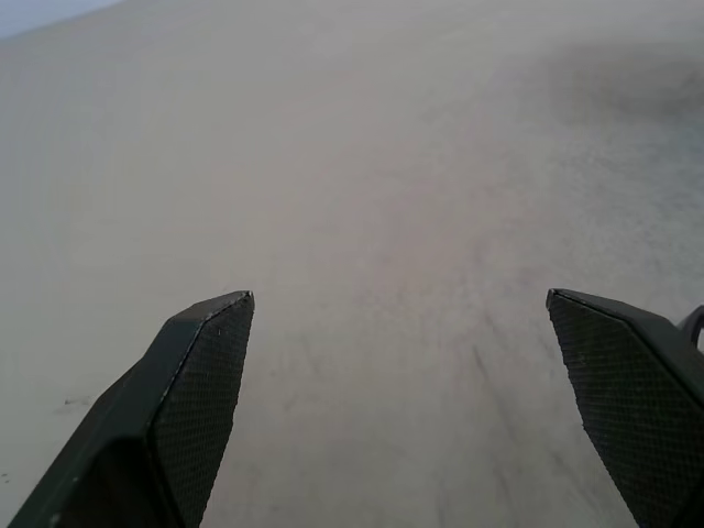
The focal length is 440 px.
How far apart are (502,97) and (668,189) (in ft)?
0.31

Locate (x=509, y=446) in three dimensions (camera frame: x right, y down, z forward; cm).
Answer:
(4.2, 4.8, 11.4)

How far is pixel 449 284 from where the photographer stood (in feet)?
0.51

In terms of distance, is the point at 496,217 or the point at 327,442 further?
the point at 496,217

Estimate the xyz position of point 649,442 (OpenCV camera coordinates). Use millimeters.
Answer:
(47, 28, 67)

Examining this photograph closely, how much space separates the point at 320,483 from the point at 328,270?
0.08 meters

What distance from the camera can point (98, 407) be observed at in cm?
6.2

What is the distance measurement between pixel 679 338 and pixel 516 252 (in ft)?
0.31

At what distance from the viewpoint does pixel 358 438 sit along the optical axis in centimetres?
11.8

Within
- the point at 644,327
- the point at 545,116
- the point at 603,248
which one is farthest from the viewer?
the point at 545,116

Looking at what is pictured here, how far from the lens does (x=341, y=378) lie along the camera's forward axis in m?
0.13

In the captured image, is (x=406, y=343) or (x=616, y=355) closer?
(x=616, y=355)

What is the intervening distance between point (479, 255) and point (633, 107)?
0.407ft

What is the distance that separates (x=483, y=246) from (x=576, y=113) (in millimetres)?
102

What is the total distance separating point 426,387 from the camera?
130 mm

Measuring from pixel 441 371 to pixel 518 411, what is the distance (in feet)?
0.08

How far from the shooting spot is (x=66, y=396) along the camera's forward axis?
135 mm

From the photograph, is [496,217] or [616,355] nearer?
[616,355]

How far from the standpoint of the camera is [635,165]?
0.18 metres

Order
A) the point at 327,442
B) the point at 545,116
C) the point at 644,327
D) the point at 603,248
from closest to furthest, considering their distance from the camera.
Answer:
1. the point at 644,327
2. the point at 327,442
3. the point at 603,248
4. the point at 545,116

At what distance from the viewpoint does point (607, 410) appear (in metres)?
0.08

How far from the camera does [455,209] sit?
0.592ft

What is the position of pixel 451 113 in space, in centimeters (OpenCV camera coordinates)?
(5.2, -8.0, 22.6)
